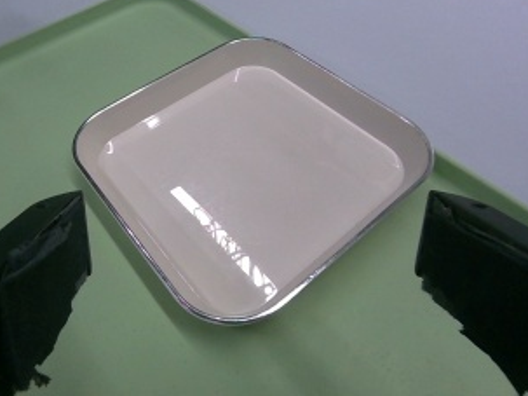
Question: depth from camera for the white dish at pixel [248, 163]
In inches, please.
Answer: around 8.5 inches

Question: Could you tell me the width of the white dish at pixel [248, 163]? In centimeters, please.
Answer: around 15.2 centimeters

